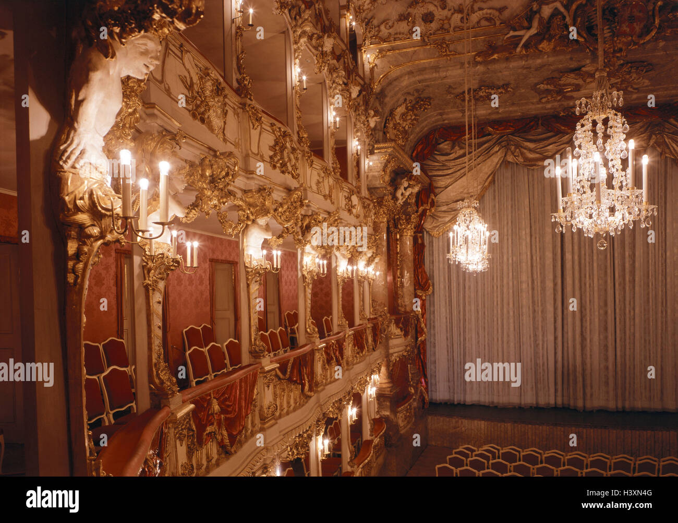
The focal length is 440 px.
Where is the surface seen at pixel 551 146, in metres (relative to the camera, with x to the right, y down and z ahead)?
(5.97, -3.22, 12.37)

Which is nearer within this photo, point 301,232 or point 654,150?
point 301,232

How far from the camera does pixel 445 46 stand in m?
9.45

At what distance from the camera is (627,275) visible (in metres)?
12.2

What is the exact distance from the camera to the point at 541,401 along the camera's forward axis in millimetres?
12625

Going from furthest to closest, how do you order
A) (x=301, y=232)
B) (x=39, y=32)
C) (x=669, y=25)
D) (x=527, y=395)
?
(x=527, y=395), (x=669, y=25), (x=301, y=232), (x=39, y=32)

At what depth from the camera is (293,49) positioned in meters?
6.63

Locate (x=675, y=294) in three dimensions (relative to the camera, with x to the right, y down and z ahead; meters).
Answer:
(9.02, 0.89, 11.80)

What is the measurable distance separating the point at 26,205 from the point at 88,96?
0.58 m

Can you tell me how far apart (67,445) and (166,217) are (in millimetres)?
1142

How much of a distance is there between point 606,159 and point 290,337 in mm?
9352

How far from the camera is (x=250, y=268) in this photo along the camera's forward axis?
530 centimetres

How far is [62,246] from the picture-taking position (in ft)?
6.84

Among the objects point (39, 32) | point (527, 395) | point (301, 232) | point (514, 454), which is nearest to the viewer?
point (39, 32)

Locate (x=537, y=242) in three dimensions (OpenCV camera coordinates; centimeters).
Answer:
(583, -54, 1290)

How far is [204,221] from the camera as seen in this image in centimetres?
854

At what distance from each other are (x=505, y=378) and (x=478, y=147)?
270 inches

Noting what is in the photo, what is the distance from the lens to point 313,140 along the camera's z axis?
36.5 ft

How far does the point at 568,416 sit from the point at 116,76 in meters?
13.1

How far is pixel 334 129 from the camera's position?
8430 mm

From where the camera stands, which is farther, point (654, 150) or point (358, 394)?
point (654, 150)

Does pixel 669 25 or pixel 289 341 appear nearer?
pixel 669 25

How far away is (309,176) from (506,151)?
313 inches
